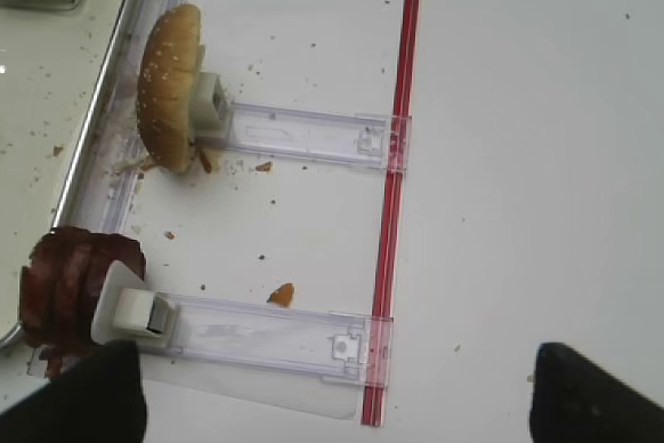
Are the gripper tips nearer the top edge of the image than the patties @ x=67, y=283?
No.
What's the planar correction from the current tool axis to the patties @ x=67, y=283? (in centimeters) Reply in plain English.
The gripper should go 12.3 centimeters to the left and 4.3 centimeters down.
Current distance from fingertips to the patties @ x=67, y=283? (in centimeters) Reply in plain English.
roughly 18.5 centimeters
